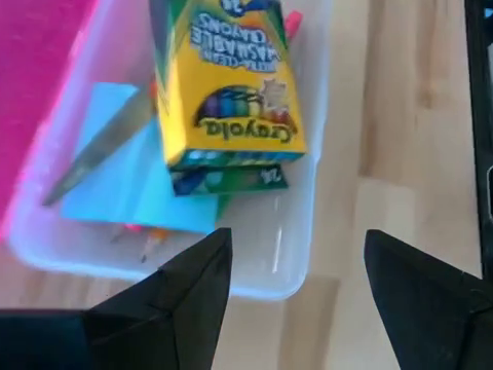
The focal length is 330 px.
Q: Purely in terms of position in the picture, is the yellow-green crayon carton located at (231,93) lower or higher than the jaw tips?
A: higher
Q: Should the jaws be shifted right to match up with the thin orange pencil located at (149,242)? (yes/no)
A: no
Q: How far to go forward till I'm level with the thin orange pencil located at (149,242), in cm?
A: roughly 6.9 cm
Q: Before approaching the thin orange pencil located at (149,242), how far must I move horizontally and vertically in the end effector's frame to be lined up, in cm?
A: 8.1 cm left and 3.7 cm down
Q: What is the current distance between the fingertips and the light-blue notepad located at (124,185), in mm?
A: roughly 97 mm
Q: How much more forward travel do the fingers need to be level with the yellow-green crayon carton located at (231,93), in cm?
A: roughly 6.4 cm
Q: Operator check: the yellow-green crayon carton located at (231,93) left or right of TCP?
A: left
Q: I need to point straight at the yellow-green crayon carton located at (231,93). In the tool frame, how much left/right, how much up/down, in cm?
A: 3.0 cm left and 4.4 cm up
